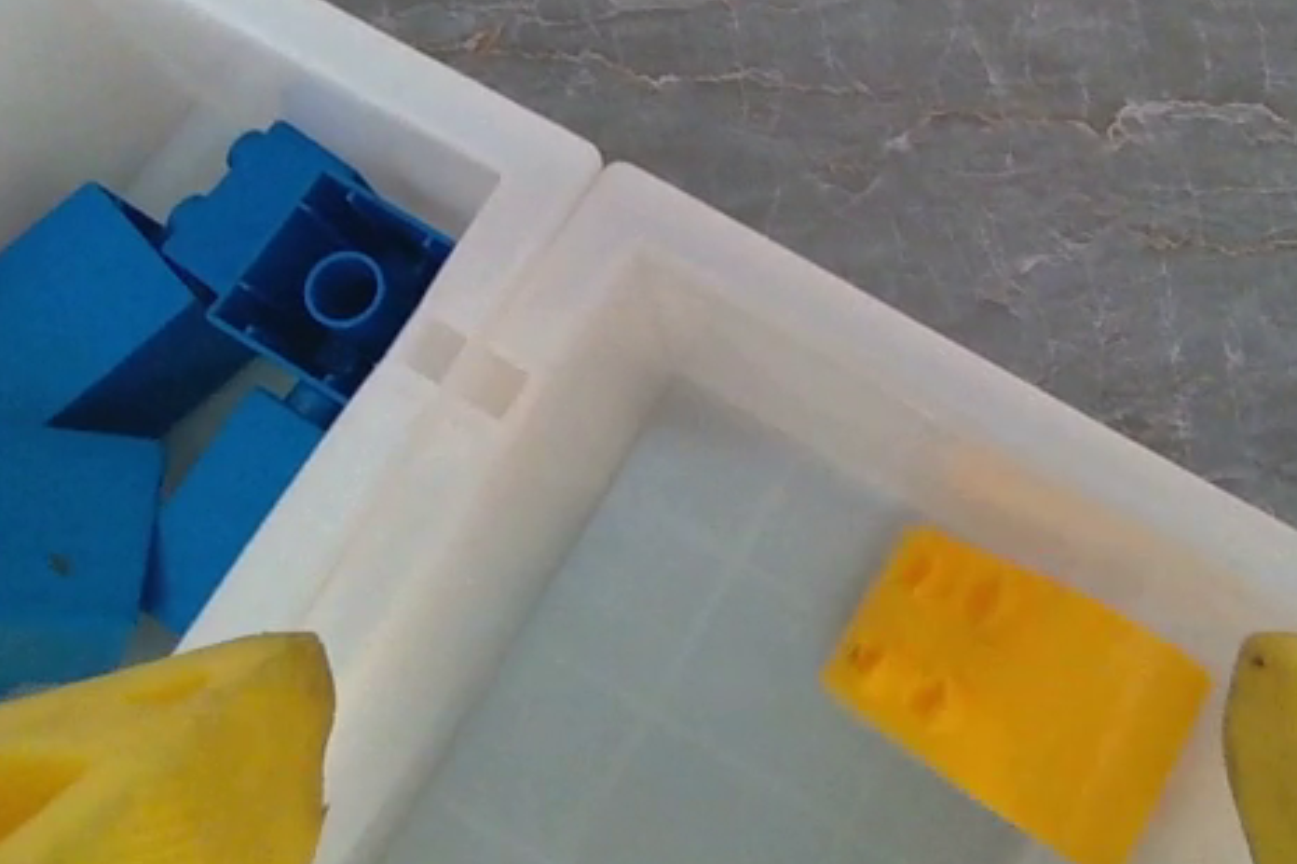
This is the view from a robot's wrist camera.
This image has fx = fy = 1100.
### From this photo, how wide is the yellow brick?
~3.5 cm

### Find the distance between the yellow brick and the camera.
~17.0 cm

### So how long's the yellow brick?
~5.4 cm

